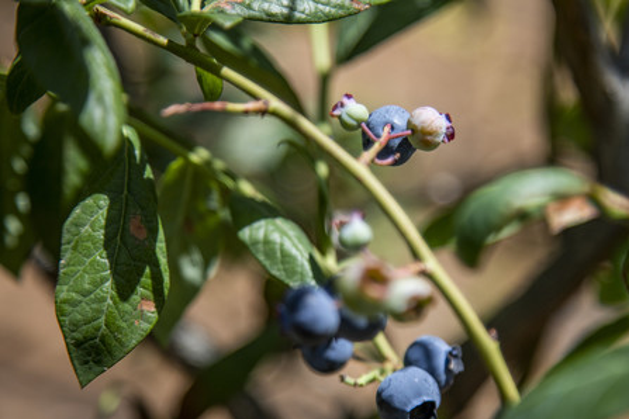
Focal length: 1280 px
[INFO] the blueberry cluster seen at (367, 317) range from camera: 25 centimetres.
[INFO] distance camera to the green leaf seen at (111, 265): 28 centimetres.
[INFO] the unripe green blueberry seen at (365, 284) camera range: 24 centimetres.
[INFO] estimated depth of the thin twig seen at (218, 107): 27 centimetres.
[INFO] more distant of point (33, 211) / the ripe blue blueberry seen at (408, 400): Point (33, 211).
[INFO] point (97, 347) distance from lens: 28 centimetres.
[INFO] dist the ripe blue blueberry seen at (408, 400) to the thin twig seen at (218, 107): 8 centimetres.
